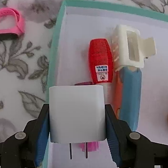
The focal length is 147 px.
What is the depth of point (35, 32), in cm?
19.1
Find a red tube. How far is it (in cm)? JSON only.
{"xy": [99, 63], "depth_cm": 15.9}
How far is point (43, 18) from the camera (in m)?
0.20
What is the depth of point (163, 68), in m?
0.18
